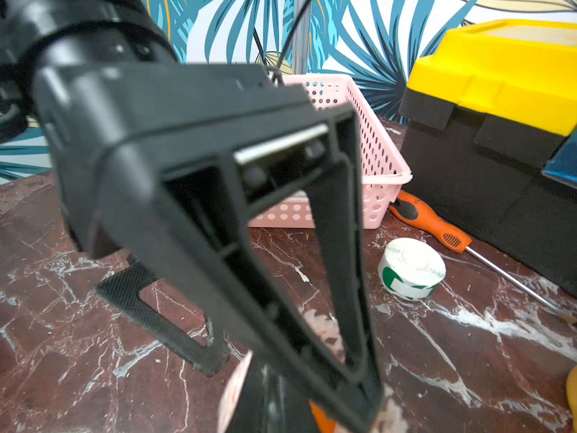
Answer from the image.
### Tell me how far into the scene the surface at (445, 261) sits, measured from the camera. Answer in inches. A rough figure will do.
11

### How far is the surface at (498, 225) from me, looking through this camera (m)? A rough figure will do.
0.28

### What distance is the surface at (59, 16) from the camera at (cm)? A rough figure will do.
7

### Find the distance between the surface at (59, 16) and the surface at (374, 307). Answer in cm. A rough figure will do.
27

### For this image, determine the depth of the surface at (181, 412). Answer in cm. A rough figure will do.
18

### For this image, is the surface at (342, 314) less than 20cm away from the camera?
Yes.

